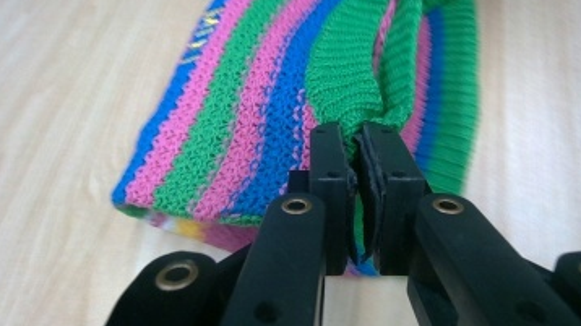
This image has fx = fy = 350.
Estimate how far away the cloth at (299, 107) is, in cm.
14.9
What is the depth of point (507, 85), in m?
0.162
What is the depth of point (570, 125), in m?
0.148
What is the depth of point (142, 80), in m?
0.211
